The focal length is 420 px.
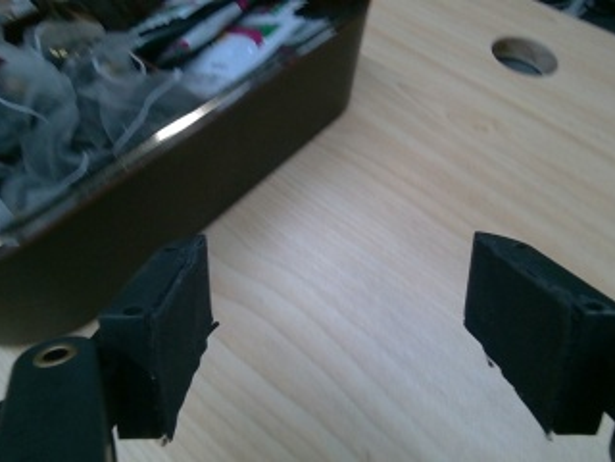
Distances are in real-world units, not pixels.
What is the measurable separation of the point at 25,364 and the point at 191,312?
0.028m

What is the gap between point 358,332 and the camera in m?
0.183

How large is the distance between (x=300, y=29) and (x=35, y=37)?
123 millimetres

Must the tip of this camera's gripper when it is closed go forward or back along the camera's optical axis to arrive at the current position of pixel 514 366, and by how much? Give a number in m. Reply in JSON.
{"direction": "back", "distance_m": 0.031}

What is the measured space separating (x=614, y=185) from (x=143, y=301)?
276 mm

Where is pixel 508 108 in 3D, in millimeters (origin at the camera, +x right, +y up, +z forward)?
(133, 81, 278)

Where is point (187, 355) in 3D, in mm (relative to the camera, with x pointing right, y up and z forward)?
(-23, -23, 79)

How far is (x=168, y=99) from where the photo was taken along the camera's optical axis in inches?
6.73

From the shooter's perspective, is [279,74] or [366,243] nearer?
[279,74]

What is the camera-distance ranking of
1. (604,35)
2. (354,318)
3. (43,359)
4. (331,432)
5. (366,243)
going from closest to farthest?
(43,359), (331,432), (354,318), (366,243), (604,35)

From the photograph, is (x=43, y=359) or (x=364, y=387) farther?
(x=364, y=387)

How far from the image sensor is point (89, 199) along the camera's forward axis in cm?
13.4

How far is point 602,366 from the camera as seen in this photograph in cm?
6.8

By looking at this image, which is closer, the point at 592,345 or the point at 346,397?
the point at 592,345

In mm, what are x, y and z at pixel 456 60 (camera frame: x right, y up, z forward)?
(108, 124, 304)

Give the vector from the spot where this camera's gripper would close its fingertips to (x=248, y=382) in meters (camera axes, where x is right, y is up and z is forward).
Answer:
(-0.031, -0.054, 0.055)

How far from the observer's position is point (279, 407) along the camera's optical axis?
0.536 feet

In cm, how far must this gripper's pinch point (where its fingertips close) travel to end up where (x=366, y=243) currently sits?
9.9

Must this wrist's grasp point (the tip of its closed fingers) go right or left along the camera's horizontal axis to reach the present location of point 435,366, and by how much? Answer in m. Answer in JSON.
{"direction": "right", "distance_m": 0.047}

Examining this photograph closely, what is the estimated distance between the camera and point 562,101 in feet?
0.944

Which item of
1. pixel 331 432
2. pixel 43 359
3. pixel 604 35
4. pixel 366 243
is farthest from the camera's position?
pixel 604 35

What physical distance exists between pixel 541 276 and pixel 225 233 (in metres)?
0.153

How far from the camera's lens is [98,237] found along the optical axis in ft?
0.485

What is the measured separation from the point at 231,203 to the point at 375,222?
2.94 inches

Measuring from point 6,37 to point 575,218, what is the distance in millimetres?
303

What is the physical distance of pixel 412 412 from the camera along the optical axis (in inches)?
6.57

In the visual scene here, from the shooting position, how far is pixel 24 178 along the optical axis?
0.152 metres
